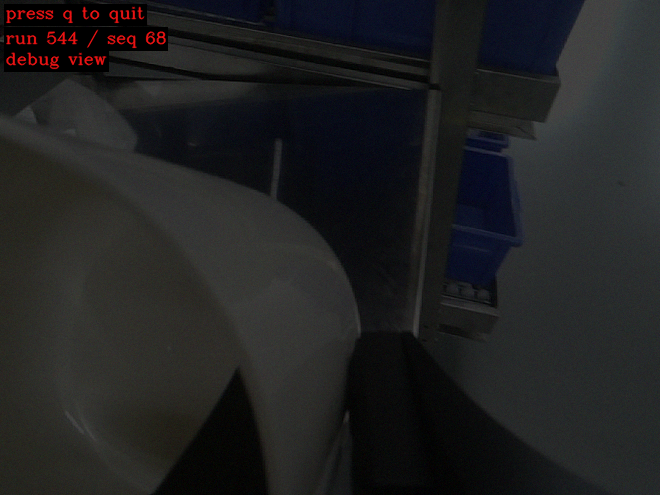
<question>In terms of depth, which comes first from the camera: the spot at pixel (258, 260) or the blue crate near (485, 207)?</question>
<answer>spot at pixel (258, 260)</answer>
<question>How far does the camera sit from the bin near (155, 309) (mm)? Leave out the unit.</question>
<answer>164</answer>
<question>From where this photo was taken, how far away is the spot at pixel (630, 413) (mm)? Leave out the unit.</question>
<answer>1135</answer>
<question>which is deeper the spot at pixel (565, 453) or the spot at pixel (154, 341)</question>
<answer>spot at pixel (565, 453)</answer>
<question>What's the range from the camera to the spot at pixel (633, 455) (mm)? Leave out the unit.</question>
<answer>1065</answer>
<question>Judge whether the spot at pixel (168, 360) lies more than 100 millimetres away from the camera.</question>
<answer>Yes.</answer>
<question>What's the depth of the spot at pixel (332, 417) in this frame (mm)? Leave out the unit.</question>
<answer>97</answer>
